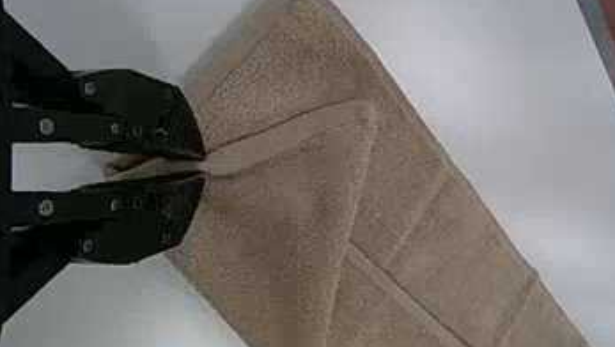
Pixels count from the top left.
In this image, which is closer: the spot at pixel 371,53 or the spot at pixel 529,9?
spot at pixel 371,53

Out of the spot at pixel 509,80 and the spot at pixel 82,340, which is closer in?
spot at pixel 82,340

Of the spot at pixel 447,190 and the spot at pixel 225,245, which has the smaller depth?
spot at pixel 225,245

